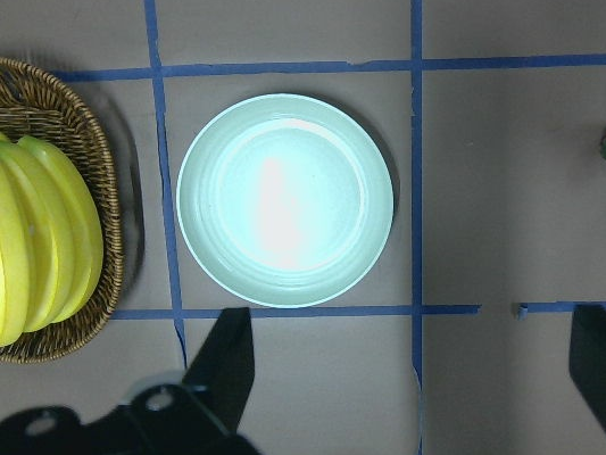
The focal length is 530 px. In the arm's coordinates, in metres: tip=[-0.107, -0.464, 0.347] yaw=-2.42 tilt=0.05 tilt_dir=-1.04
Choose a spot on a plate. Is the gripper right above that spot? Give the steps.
Plate: pixel (287, 196)
Where the gripper would land: (390, 178)
Gap right in the picture ≈ -0.097 m
Gap up in the picture ≈ -0.016 m
Picture right, in the arm's axes = (cos(yaw), sin(yaw)) = (cos(-2.42), sin(-2.42)) = (-0.751, -0.661)
Picture up, in the arm's axes = (-sin(yaw), cos(yaw)) = (0.661, -0.751)
Move = gap right × picture right + gap up × picture up = -0.097 × (-0.751, -0.661) + (-0.016) × (0.661, -0.751) = (0.062, 0.076) m
Goal = tip + move = (-0.107, -0.464) + (0.062, 0.076) = (-0.045, -0.388) m
Distance to move = √(0.062² + 0.076²) = 0.098 m
Lined up (within 0.02 m)? 0.098 ≥ 0.02, so no
